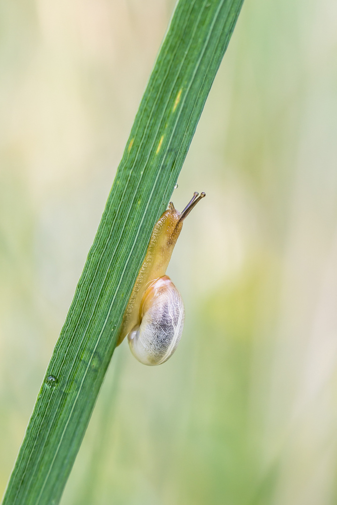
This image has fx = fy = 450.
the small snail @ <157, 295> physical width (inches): 0.2
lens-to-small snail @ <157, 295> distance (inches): 1.9
